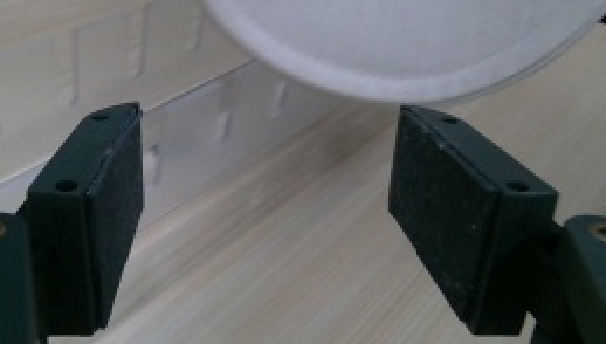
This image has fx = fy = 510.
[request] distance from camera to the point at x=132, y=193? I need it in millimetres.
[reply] It's 92 millimetres away.
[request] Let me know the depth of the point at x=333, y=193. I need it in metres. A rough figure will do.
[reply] 0.27 metres from the camera.
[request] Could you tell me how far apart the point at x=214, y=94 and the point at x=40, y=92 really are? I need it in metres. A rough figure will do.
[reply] Close to 0.09 metres.
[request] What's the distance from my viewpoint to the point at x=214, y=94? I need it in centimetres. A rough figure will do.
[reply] Depth: 20 centimetres.
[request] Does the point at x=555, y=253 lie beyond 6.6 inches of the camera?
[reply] No
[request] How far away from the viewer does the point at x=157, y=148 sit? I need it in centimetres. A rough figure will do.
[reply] The point at x=157, y=148 sits about 20 centimetres away.
